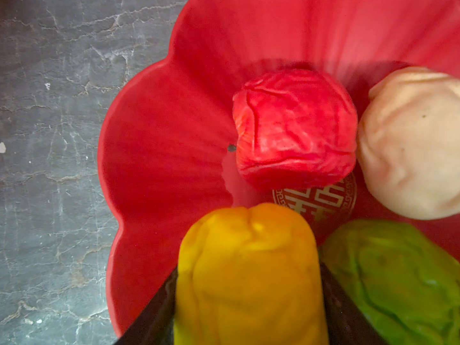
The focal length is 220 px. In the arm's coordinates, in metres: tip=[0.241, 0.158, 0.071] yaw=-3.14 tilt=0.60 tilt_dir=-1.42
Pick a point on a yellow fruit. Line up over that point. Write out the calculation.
Yellow fruit: at (249, 249)
Where the gripper would land: (244, 276)
Offset right in the image ≈ 0.004 m
Offset up in the image ≈ 0.018 m
Image right, in the arm's axes = (cos(yaw), sin(yaw)) = (cos(-3.14), sin(-3.14)) = (-1.000, -0.002)
Image up, in the arm's axes = (-sin(yaw), cos(yaw)) = (0.002, -1.000)
Move = offset right × image right + offset up × image up = 0.004 × (-1.000, -0.002) + 0.018 × (0.002, -1.000) = (-0.004, -0.018) m
New position = tip + move = (0.241, 0.158) + (-0.004, -0.018) = (0.237, 0.140) m
Length of the move = √((-0.004)² + (-0.018)²) = 0.018 m
Already lined up (within 0.02 m)? 0.018 < 0.02, so yes
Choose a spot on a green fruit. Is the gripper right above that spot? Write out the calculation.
Green fruit: at (398, 283)
Where the gripper would land: (244, 276)
Offset right in the image ≈ 0.066 m
Offset up in the image ≈ -0.001 m
Image right, in the arm's axes = (cos(yaw), sin(yaw)) = (cos(-3.14), sin(-3.14)) = (-1.000, -0.002)
Image up, in the arm's axes = (-sin(yaw), cos(yaw)) = (0.002, -1.000)
Move = offset right × image right + offset up × image up = 0.066 × (-1.000, -0.002) + (-0.001) × (0.002, -1.000) = (-0.066, 0.001) m
New position = tip + move = (0.241, 0.158) + (-0.066, 0.001) = (0.175, 0.159) m
Length of the move = √((-0.066)² + 0.001²) = 0.066 m
Lined up (within 0.02 m)? 0.066 ≥ 0.02, so no
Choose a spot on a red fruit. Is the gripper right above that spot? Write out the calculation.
Red fruit: at (295, 130)
Where the gripper would land: (244, 276)
Offset right in the image ≈ 0.024 m
Offset up in the image ≈ 0.061 m
Image right, in the arm's axes = (cos(yaw), sin(yaw)) = (cos(-3.14), sin(-3.14)) = (-1.000, -0.002)
Image up, in the arm's axes = (-sin(yaw), cos(yaw)) = (0.002, -1.000)
Move = offset right × image right + offset up × image up = 0.024 × (-1.000, -0.002) + 0.061 × (0.002, -1.000) = (-0.024, -0.061) m
New position = tip + move = (0.241, 0.158) + (-0.024, -0.061) = (0.217, 0.097) m
Length of the move = √((-0.024)² + (-0.061)²) = 0.066 m
Lined up (within 0.02 m)? 0.066 ≥ 0.02, so no
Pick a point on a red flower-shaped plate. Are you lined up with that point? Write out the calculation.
Red flower-shaped plate: at (169, 140)
Where the gripper would land: (244, 276)
Offset right in the image ≈ -0.049 m
Offset up in the image ≈ 0.063 m
Image right, in the arm's axes = (cos(yaw), sin(yaw)) = (cos(-3.14), sin(-3.14)) = (-1.000, -0.002)
Image up, in the arm's axes = (-sin(yaw), cos(yaw)) = (0.002, -1.000)
Move = offset right × image right + offset up × image up = -0.049 × (-1.000, -0.002) + 0.063 × (0.002, -1.000) = (0.049, -0.063) m
New position = tip + move = (0.241, 0.158) + (0.049, -0.063) = (0.290, 0.095) m
Length of the move = √(0.049² + (-0.063)²) = 0.080 m
Lined up (within 0.02 m)? 0.080 ≥ 0.02, so no
